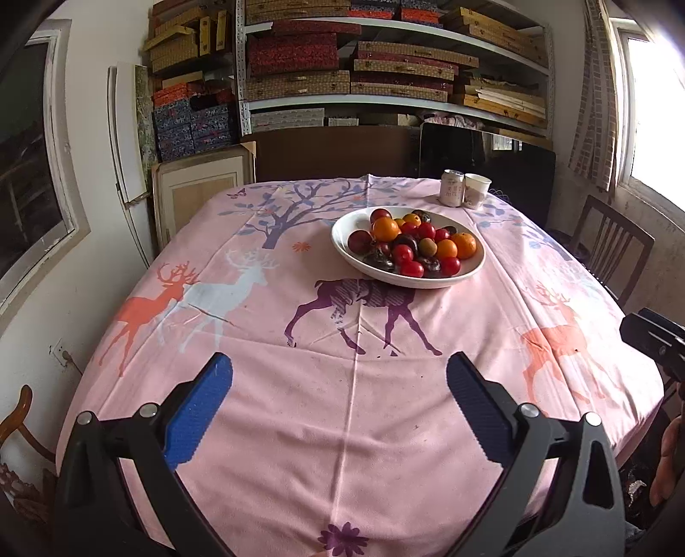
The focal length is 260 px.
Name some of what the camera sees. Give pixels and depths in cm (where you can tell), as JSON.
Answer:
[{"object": "pink deer-print cloth", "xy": [343, 411], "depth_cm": 21.6}, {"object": "white bowl", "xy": [343, 240]}]

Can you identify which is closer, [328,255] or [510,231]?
[328,255]

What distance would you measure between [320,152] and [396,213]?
3.079 ft

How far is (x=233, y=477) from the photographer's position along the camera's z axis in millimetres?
155

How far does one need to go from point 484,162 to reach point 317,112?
3.105 feet

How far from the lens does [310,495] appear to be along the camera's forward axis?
0.147 meters

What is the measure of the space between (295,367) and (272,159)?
4.206 feet

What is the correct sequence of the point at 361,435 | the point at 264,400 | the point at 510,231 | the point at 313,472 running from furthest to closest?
1. the point at 510,231
2. the point at 264,400
3. the point at 361,435
4. the point at 313,472

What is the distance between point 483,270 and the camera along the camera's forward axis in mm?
392

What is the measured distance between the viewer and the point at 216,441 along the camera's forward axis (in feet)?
0.598

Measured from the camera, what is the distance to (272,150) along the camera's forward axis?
1.238 meters

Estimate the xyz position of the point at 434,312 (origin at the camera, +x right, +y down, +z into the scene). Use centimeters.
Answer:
(12.2, 3.8, 32.0)

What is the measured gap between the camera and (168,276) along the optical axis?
37.5 centimetres

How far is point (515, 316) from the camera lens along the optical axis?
0.301m

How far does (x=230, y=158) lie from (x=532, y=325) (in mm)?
1420

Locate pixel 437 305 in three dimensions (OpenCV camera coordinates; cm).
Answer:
(13.0, 3.0, 32.9)

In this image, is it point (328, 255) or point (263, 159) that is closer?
point (328, 255)

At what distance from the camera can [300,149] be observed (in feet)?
4.086
